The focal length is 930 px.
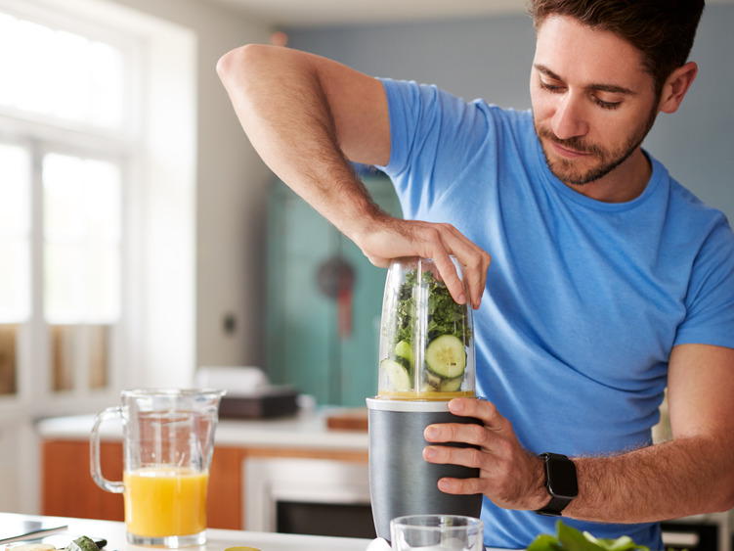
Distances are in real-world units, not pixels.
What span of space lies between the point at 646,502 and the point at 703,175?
14.6 feet

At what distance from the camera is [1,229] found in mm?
4291

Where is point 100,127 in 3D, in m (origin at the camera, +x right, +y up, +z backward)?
(-1.41, 0.78, -4.99)

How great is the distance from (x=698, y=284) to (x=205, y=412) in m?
0.75

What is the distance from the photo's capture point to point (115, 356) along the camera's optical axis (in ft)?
16.9

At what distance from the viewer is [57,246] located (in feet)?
15.3

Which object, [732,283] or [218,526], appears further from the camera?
[218,526]

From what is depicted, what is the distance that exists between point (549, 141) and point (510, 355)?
1.04 ft

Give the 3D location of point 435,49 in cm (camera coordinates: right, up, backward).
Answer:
(43, 141, -580)

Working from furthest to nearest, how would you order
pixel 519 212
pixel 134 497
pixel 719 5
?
pixel 719 5, pixel 519 212, pixel 134 497

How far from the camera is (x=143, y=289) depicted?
536cm

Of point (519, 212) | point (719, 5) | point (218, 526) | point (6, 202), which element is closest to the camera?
point (519, 212)

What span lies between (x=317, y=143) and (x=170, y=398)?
1.22ft

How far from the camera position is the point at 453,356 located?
3.39 feet

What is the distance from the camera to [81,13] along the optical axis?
474 cm

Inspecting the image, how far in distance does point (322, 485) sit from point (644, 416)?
4.90 ft

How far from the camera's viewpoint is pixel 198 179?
5358 millimetres

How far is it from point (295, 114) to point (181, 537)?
0.56m

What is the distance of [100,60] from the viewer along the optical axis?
5015mm

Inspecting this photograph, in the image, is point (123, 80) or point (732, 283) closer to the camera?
point (732, 283)

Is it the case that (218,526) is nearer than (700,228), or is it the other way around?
(700,228)

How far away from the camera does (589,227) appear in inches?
55.0

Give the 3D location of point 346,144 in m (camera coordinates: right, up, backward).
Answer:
(-0.03, 0.20, -1.40)
